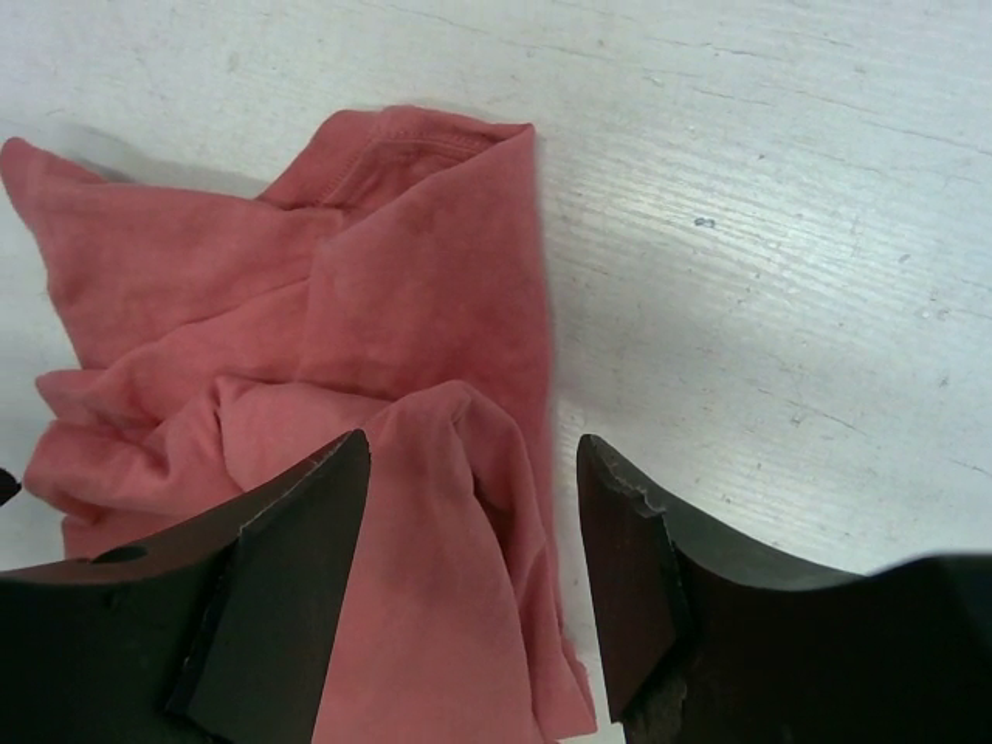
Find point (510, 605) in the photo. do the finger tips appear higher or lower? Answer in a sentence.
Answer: The finger tips are higher in the photo.
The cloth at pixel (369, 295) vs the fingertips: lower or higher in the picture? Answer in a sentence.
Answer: The cloth at pixel (369, 295) is higher in the picture.
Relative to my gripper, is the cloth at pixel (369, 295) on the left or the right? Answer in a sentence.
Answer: To bring the tool in line with the cloth at pixel (369, 295), nudge it left.
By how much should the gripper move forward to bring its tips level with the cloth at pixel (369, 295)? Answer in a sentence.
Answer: The cloth at pixel (369, 295) lies ahead of the gripper tips, along the gripper axis, by 7.7 cm.
